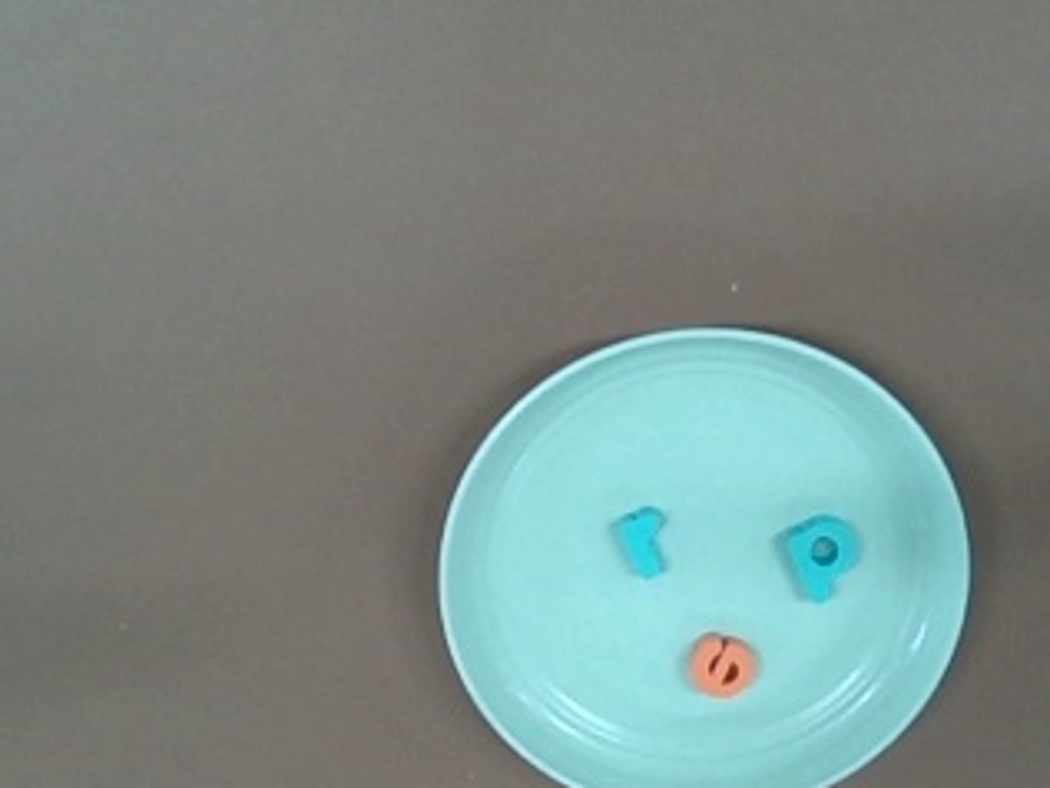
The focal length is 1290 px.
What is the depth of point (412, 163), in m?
0.444
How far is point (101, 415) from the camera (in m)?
0.479
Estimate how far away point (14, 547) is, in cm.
49.9
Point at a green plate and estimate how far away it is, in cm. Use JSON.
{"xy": [568, 730], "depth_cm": 51.8}
